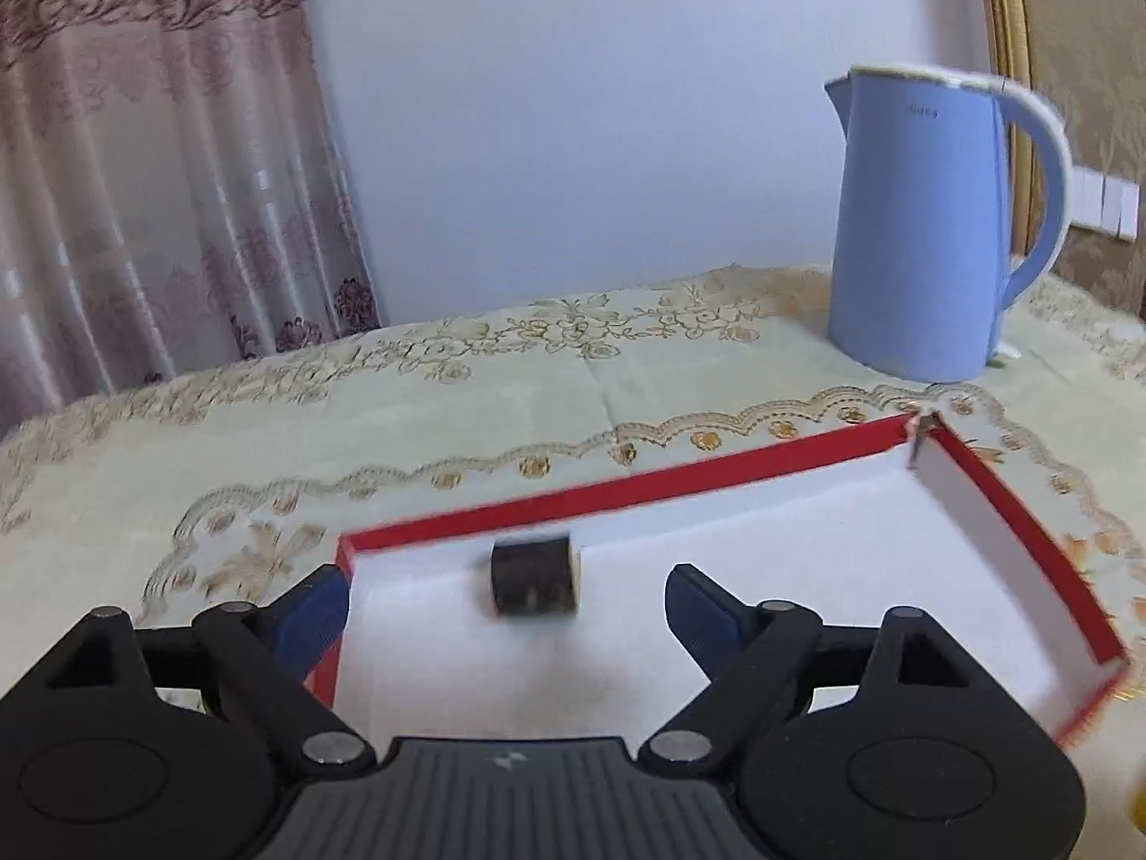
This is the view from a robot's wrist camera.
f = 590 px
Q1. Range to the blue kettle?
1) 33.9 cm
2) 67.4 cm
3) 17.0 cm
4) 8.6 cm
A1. 1

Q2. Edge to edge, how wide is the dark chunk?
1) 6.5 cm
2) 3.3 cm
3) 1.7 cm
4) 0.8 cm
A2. 2

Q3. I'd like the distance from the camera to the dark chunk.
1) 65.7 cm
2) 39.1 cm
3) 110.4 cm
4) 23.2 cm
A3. 4

